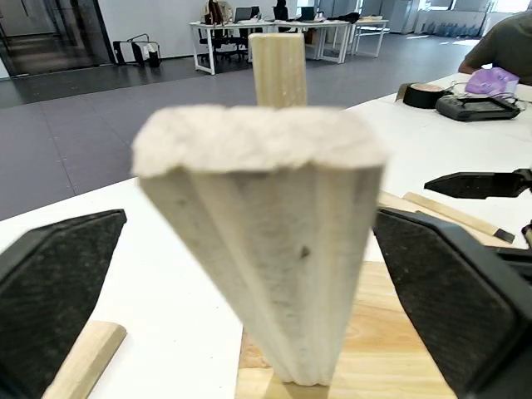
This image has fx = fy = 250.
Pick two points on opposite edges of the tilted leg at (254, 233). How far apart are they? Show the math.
Physical size ≈ 6.4 cm
Edges: (160, 214), (363, 255)
Size in the image = √((363 - 160)² + (255 - 214)²) = 207 px
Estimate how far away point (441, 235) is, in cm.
6.3
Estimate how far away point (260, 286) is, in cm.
7.1
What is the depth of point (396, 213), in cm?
7.9
